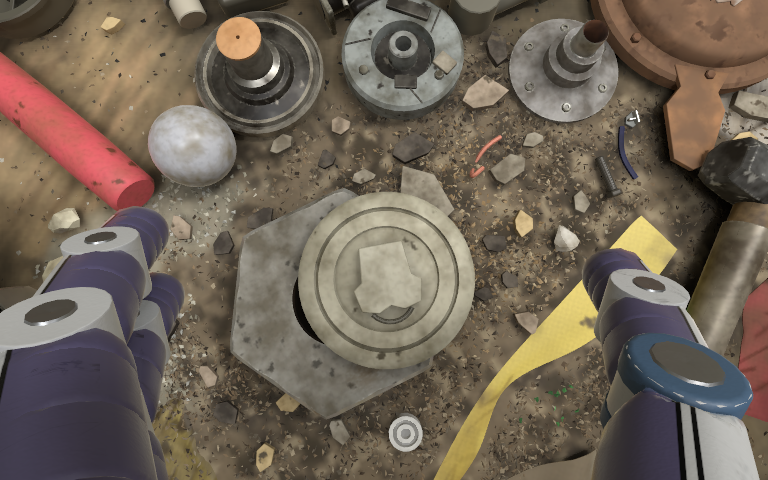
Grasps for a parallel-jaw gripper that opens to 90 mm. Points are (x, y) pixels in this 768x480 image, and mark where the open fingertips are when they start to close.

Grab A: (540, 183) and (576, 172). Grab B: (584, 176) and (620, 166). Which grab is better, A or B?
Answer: B

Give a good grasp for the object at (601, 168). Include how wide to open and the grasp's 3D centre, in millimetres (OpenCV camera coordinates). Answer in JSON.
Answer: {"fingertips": [[590, 148], [617, 207]], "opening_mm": 53, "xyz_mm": [182, -52, 325]}

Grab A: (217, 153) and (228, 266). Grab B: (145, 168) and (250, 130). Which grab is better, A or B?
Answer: B

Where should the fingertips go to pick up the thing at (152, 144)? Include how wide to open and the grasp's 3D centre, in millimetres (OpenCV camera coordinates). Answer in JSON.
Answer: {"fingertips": [[166, 193], [231, 108]], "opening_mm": 82, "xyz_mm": [-144, -70, 305]}

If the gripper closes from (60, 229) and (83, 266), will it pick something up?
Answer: No

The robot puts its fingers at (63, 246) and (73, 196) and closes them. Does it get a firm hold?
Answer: Yes

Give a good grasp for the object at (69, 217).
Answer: [[56, 203], [78, 241]]

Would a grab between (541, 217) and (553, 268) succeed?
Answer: No

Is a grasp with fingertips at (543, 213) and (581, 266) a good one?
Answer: Yes

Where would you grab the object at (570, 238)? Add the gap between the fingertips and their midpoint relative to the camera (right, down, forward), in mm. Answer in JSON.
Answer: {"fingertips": [[554, 214], [568, 264]], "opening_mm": 42, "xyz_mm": [145, -1, 321]}

